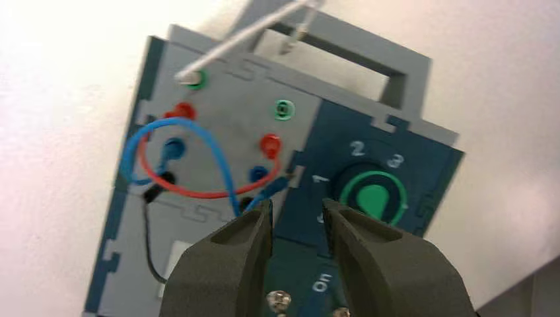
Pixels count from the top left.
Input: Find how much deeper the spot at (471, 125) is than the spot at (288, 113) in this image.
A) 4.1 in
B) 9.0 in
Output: A
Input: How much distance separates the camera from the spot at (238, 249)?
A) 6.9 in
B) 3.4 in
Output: B
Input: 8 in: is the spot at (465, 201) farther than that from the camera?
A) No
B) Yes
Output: B
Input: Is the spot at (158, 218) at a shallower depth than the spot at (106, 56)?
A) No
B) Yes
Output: B
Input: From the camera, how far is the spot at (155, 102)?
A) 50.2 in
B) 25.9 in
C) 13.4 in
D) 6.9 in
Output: D
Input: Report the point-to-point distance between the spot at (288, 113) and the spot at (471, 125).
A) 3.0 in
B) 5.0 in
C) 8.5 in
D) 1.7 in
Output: C
